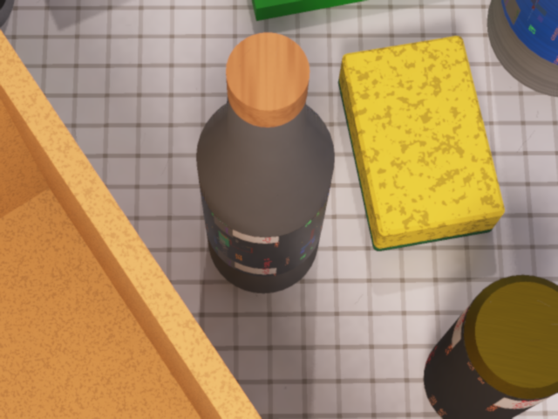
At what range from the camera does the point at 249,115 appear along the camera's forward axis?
43.0 centimetres

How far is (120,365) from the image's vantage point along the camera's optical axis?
623 mm

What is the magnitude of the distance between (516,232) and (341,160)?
0.10 meters

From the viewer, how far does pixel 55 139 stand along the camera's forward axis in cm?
42.8

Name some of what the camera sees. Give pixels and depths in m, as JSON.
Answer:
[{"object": "sponge", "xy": [419, 143], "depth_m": 0.626}]

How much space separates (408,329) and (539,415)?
8.1 cm

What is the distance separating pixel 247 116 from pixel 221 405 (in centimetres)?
10.4

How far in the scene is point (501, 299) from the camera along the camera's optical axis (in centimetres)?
50.2

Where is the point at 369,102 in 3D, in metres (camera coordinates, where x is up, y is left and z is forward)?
(0.057, -0.048, 0.632)

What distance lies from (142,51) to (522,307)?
0.28 metres

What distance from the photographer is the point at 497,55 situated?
0.68 metres

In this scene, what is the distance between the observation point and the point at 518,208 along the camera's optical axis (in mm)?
654

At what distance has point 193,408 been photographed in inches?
24.29

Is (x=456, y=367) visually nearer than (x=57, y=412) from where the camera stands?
Yes

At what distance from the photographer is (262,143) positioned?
1.489ft

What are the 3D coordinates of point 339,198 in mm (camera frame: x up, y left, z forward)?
(6, -33, 654)

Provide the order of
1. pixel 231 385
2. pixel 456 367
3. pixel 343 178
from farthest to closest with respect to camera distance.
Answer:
1. pixel 343 178
2. pixel 456 367
3. pixel 231 385

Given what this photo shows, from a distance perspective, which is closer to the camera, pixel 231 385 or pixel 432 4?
pixel 231 385
